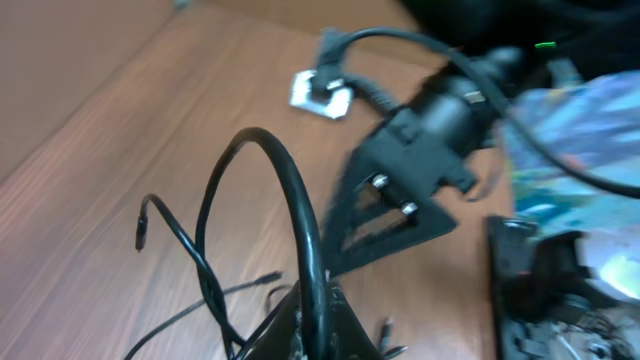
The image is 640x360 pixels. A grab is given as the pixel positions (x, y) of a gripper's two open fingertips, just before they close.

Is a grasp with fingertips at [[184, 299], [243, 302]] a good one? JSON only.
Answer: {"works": true}

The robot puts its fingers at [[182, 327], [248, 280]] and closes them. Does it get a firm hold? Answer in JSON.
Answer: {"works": true}

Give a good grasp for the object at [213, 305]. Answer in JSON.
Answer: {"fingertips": [[194, 310], [235, 288]]}

